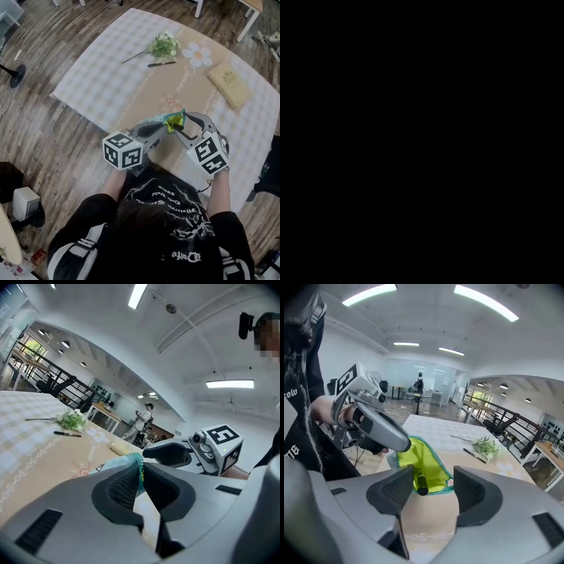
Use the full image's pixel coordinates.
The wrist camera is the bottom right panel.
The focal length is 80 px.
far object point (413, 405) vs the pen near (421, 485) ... point (413, 405)
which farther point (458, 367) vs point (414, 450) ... point (458, 367)
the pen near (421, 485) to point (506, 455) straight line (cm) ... 65.4
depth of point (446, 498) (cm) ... 19.8
